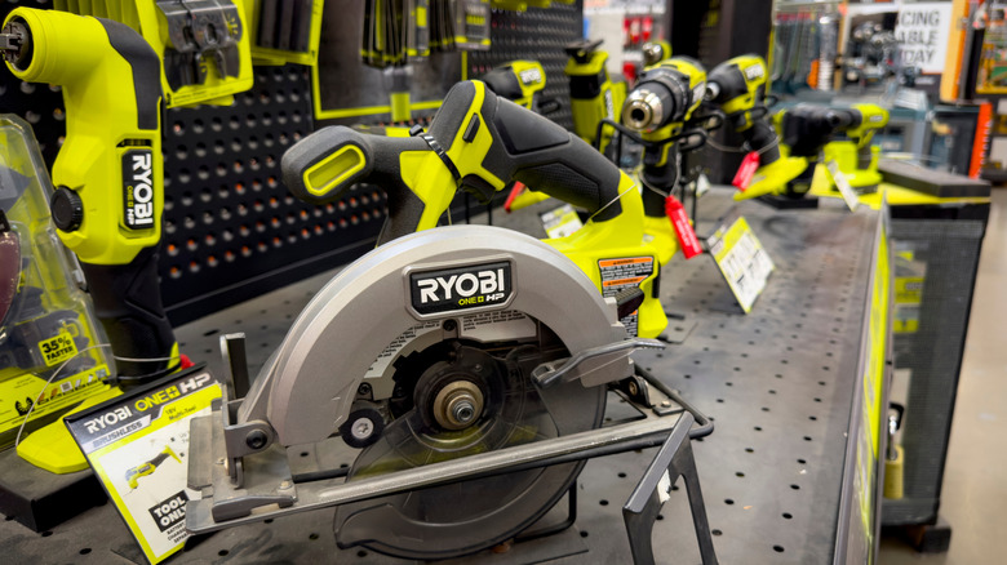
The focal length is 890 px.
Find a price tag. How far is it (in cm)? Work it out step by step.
Position in the image: (742, 262)
Endpoints: (731, 225), (750, 311)
Size in pixels = √((750 − 731)² + (311 − 225)²) = 88 px
Actual size ≈ 9.1 cm
Distance = focal length × actual size ÷ size in pixels = 890 × 9.1 ÷ 88 = 92.0 cm
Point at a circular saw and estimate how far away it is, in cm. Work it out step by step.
Position in the image: (430, 388)
Endpoints: (190, 520), (616, 299)
Size in pixels = √((616 − 190)² + (520 − 299)²) = 480 px
Actual size ≈ 26.0 cm
Distance = focal length × actual size ÷ size in pixels = 890 × 26.0 ÷ 480 = 48.2 cm
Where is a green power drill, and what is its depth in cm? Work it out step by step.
Position in the image: (593, 92)
Endpoints: (585, 41), (602, 152)
Size in pixels = √((602 − 585)² + (152 − 41)²) = 112 px
Actual size ≈ 14.8 cm
Distance = focal length × actual size ÷ size in pixels = 890 × 14.8 ÷ 112 = 117.6 cm
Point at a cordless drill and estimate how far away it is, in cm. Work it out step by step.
Position in the image: (664, 132)
Endpoints: (659, 243), (671, 57)
Size in pixels = √((671 − 659)² + (243 − 57)²) = 186 px
Actual size ≈ 17.9 cm
Distance = focal length × actual size ÷ size in pixels = 890 × 17.9 ÷ 186 = 85.7 cm
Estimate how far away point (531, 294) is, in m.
0.475
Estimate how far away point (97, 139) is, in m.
0.541
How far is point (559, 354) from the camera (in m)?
0.500
